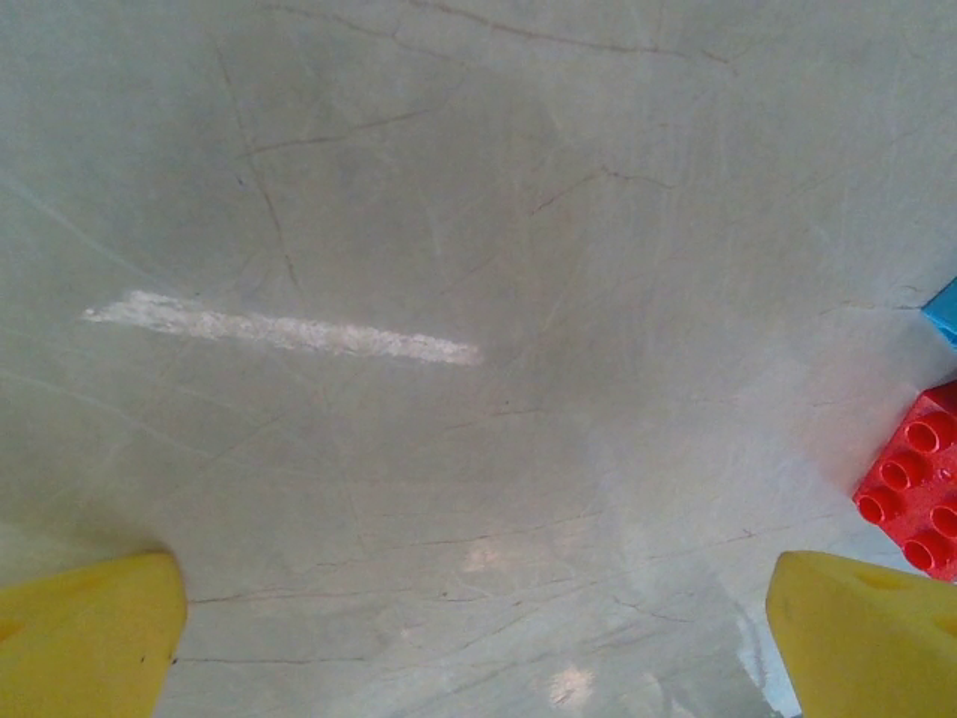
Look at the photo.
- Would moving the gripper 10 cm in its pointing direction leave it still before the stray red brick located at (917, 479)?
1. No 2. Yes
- 1
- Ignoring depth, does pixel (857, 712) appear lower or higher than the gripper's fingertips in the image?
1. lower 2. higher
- 1
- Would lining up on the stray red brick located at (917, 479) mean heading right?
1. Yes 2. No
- 1
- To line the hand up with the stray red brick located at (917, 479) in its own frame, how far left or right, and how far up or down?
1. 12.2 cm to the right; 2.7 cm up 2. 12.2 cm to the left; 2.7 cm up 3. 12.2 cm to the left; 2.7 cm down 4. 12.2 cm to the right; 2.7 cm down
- 4
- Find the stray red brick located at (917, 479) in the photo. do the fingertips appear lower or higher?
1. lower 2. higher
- 1
